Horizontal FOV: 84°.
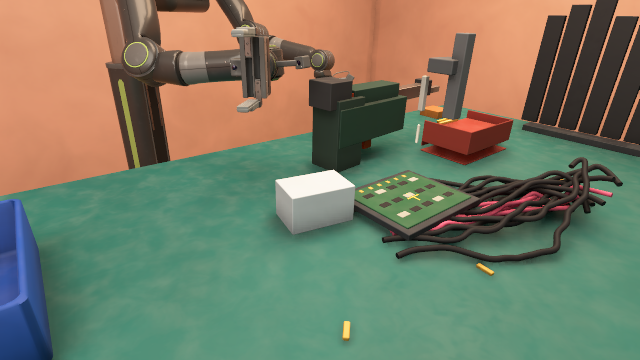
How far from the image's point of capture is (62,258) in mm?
532

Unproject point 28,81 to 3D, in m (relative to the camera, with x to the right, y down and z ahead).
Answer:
(-1.533, -0.518, 1.880)

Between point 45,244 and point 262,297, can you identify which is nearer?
point 262,297

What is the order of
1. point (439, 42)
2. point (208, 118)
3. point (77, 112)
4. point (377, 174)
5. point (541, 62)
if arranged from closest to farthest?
point (377, 174) < point (541, 62) < point (77, 112) < point (208, 118) < point (439, 42)

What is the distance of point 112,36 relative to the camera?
1.157 metres

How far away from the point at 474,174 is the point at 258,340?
66.5cm

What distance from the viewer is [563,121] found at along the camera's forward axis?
1.180m

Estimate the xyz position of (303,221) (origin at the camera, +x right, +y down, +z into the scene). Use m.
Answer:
(-0.028, 0.070, 0.602)

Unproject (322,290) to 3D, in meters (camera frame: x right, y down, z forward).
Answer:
(0.003, 0.149, 0.483)

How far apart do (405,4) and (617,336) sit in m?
3.013

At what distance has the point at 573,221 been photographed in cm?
66.9

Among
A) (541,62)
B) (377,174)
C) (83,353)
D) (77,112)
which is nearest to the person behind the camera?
(83,353)

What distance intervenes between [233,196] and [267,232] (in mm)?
157

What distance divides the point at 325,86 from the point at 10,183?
2120mm

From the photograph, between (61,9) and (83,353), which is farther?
(61,9)

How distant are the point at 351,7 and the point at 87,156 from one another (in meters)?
2.292

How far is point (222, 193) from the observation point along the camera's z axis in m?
0.738

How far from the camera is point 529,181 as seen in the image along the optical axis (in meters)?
0.693

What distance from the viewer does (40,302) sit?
39.9 centimetres

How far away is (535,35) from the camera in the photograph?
2.259m

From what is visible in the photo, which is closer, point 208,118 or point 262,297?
point 262,297

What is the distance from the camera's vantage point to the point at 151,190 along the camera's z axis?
2.438 ft

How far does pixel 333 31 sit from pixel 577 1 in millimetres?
1667
